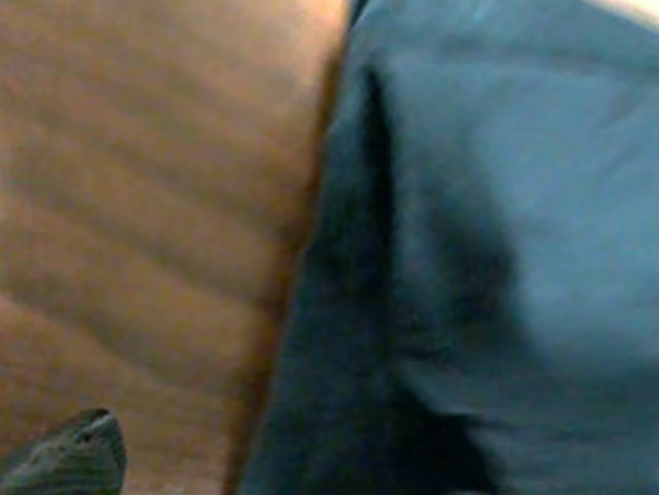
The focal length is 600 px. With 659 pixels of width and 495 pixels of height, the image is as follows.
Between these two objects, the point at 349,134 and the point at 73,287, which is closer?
the point at 73,287

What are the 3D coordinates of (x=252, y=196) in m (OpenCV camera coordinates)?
(-0.017, -0.012, 0.139)

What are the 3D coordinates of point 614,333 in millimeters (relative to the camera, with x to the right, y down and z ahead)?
(97, 29, 192)

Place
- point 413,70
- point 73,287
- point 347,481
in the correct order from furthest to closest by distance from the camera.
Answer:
point 413,70 > point 347,481 > point 73,287

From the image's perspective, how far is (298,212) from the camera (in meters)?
0.14

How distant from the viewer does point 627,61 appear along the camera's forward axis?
0.23 metres

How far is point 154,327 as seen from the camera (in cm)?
12.4

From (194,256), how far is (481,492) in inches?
3.81

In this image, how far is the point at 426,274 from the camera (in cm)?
15.9

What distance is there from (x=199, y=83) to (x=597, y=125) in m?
0.15

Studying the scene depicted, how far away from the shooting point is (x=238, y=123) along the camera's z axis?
140mm

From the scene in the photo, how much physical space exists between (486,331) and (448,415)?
0.03 m

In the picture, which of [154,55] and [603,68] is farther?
[603,68]

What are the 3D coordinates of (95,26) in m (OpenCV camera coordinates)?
(-0.048, -0.046, 0.128)

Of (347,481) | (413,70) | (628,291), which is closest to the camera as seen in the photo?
(347,481)

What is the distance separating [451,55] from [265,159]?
7.5 cm

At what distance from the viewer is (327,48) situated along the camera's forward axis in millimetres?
156

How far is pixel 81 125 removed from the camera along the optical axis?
0.12m

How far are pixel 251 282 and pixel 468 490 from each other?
3.15 inches

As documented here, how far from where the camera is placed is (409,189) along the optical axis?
0.527 ft

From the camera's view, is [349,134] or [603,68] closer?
[349,134]

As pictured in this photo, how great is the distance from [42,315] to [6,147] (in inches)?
1.26

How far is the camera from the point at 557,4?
210mm
